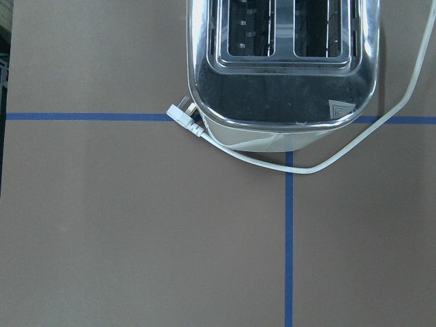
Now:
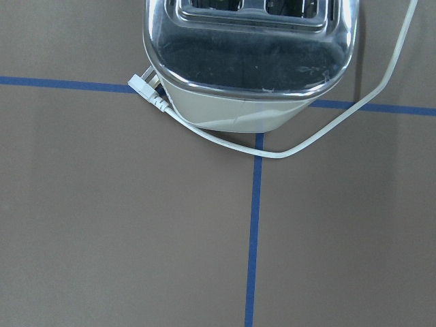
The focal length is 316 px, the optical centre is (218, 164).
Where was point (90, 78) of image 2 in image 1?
[131, 109]
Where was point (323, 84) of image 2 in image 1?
[350, 114]
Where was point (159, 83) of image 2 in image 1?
[194, 111]
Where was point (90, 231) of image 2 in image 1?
[138, 249]
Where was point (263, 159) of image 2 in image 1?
[293, 175]
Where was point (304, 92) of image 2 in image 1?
[333, 123]
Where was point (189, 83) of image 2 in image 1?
[230, 121]
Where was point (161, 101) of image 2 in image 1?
[197, 127]
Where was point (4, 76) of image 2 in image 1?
[56, 112]
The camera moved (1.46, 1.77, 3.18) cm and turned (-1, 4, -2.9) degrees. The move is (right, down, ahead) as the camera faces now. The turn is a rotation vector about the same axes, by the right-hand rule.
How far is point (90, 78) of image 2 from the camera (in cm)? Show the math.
Same point in image 1: (131, 109)
Lens distortion: small
Without the rotation = (131, 109) rotated by (1, -4, 2.9) degrees = (110, 97)
Shift in x = 110 - 90 = 20 px
Pixels from centre = 110 - 218 = -108 px
Depth = (focal length * move right - pixels from centre * move ahead) / shift = (316 * 1.46 - (-108) * 3.18) / 20 = (461.36 - (-343.44)) / 20 = 804.8 / 20 = 40.2 cm
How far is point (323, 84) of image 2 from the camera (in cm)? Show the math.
Same point in image 1: (350, 114)
Lens distortion: small
Without the rotation = (350, 114) rotated by (1, -4, 2.9) degrees = (328, 116)
Shift in y = 116 - 84 = 32 px
Pixels from centre = 116 - 164 = -48 px
Depth = (focal length * move down - pixels from centre * move ahead) / shift = (316 * 1.77 - (-48) * 3.18) / 32 = (559.32 - (-152.64)) / 32 = 711.96 / 32 = 22.2 cm
